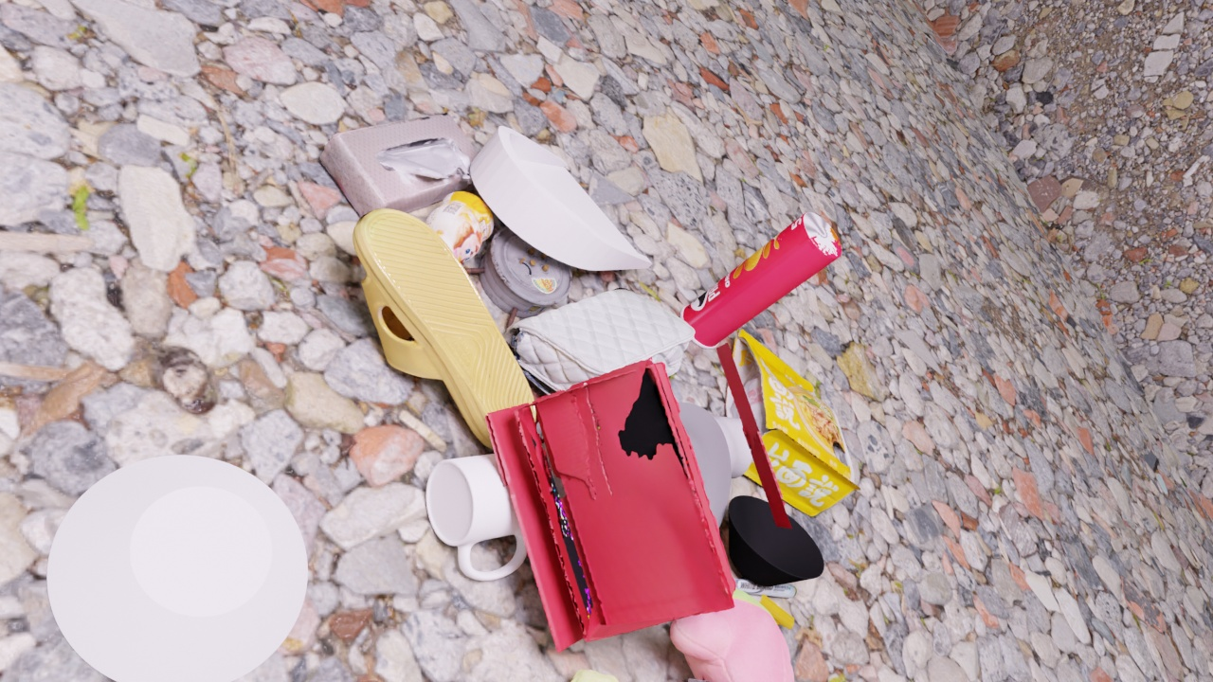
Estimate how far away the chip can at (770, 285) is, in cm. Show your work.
Opposite edges: (691, 327), (831, 225)
Real span across the view ≈ 22.0 cm
Span in the image = √((831 − 691)² + (327 − 225)²) = 173 px
Focal length ≈ 870 px
Distance from the camera = focal length × real span ÷ span in the image = 870 × 22.0 ÷ 173 = 110.6 cm
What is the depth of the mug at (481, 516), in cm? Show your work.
Opposite edges: (454, 458), (495, 580)
Real span across the view ≈ 11.5 cm
Span in the image = √((495 − 454)² + (580 − 458)²) = 129 px
Distance from the camera = focal length × real span ÷ span in the image = 870 × 11.5 ÷ 129 = 77.6 cm
